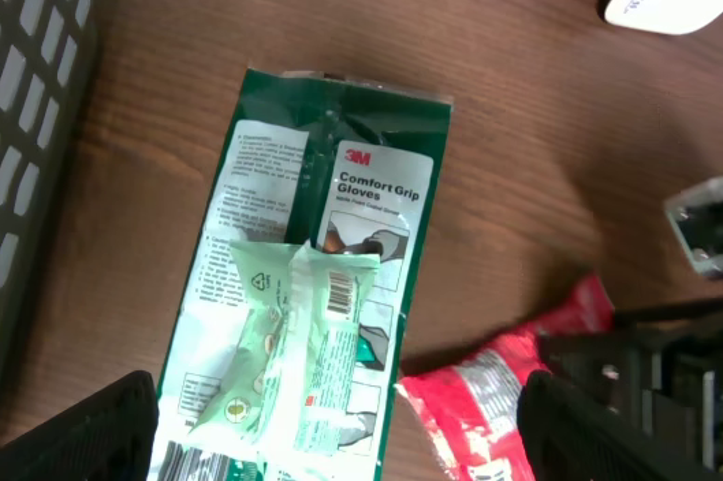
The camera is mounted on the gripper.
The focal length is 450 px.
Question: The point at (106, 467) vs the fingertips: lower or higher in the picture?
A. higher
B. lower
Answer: B

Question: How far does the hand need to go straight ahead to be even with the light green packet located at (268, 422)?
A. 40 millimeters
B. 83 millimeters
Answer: B

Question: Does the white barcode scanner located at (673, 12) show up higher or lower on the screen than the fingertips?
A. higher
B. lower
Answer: A

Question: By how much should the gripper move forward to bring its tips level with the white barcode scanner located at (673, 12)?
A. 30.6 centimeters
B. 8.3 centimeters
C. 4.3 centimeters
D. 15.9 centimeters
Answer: A

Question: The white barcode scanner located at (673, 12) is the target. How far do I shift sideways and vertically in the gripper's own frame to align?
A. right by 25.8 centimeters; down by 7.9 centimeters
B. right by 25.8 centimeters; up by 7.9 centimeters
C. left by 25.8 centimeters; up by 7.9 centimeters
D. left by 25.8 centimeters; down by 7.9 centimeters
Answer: B

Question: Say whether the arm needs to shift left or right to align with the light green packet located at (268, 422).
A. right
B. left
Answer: B

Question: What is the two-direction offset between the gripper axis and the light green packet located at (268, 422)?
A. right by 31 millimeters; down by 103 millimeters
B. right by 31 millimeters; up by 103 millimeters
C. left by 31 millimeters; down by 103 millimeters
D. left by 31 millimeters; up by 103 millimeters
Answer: C

